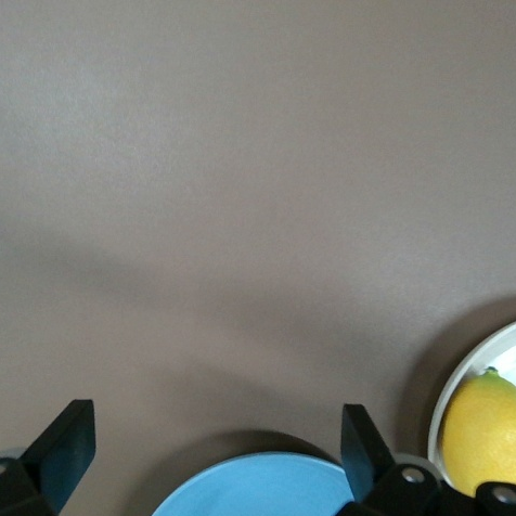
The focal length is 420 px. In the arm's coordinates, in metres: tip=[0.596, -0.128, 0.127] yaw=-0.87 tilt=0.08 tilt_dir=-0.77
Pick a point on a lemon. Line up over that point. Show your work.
Lemon: at (495, 436)
Going straight down, the gripper lands at: (216, 339)
Error right in the image ≈ 0.168 m
Error up in the image ≈ -0.052 m
Image right, in the arm's axes = (cos(yaw), sin(yaw)) = (cos(-0.87), sin(-0.87)) = (0.645, -0.764)
Image up, in the arm's axes = (-sin(yaw), cos(yaw)) = (0.764, 0.645)
Move = error right × image right + error up × image up = 0.168 × (0.645, -0.764) + (-0.052) × (0.764, 0.645) = (0.069, -0.162) m
New position = tip + move = (0.596, -0.128) + (0.069, -0.162) = (0.665, -0.290) m
Length of the move = √(0.069² + (-0.162)²) = 0.176 m
Lined up before moving (within 0.02 m)? 0.176 ≥ 0.02, so no
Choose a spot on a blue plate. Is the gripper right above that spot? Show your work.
Blue plate: at (259, 487)
Going straight down, the gripper lands at: (216, 339)
Error right in the image ≈ 0.028 m
Error up in the image ≈ -0.109 m
Image right, in the arm's axes = (cos(yaw), sin(yaw)) = (cos(-0.87), sin(-0.87)) = (0.645, -0.764)
Image up, in the arm's axes = (-sin(yaw), cos(yaw)) = (0.764, 0.645)
Move = error right × image right + error up × image up = 0.028 × (0.645, -0.764) + (-0.109) × (0.764, 0.645) = (-0.065, -0.092) m
New position = tip + move = (0.596, -0.128) + (-0.065, -0.092) = (0.531, -0.220) m
Length of the move = √((-0.065)² + (-0.092)²) = 0.113 m
Lined up (within 0.02 m)? 0.113 ≥ 0.02, so no
